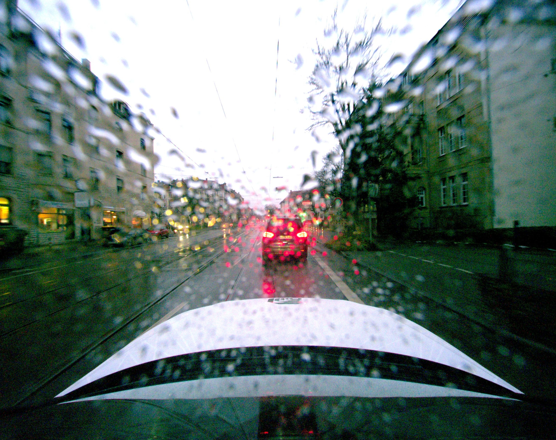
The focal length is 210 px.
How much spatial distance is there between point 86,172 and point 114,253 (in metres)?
10.9

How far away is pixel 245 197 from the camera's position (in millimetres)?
43273

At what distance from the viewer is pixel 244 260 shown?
26.7 feet

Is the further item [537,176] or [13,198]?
[13,198]

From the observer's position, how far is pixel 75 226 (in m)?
19.4

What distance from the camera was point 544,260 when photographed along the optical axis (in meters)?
6.29

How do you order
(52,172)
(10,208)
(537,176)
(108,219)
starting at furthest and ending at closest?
(108,219)
(52,172)
(10,208)
(537,176)

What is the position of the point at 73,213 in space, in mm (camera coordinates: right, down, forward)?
(-19204, -458, 19150)

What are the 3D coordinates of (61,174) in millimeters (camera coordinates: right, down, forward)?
(-18239, -3622, 17191)

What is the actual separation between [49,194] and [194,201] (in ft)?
119

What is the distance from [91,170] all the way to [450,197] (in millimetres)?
33391

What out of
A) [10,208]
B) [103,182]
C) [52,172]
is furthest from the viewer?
[103,182]

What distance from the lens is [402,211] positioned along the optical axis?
1225cm

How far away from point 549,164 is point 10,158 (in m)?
36.9

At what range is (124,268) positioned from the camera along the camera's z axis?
7.71 metres

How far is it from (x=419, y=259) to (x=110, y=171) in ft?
102

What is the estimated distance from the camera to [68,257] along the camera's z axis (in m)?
12.1

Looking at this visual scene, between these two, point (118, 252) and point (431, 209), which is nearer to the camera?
point (118, 252)

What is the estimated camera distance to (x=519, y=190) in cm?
1347

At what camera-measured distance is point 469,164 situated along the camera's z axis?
14.3 metres

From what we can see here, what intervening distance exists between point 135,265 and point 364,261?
883 centimetres

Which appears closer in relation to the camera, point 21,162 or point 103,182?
point 21,162

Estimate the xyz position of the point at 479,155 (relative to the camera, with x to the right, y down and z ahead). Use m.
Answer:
(13.01, -4.12, 13.70)
